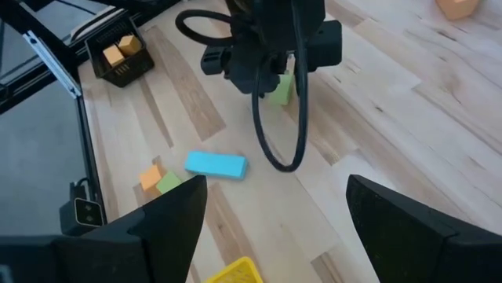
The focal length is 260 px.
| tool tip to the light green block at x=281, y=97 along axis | 307 mm |
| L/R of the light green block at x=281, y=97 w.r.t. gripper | Right |
